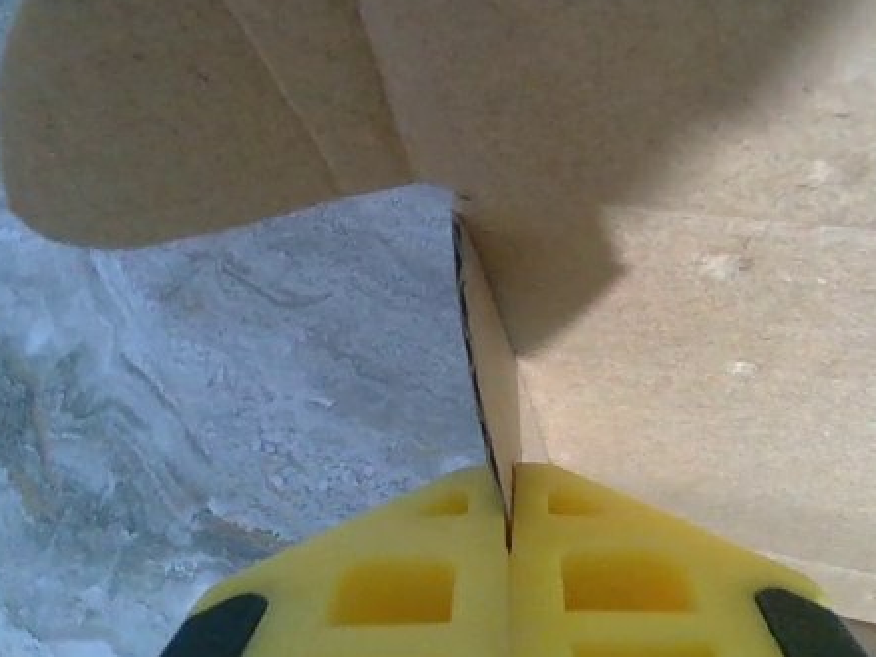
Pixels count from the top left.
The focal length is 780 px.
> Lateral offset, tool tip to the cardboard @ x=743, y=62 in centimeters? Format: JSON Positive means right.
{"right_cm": 1.7}
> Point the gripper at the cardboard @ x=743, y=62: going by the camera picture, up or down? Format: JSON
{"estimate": "up"}
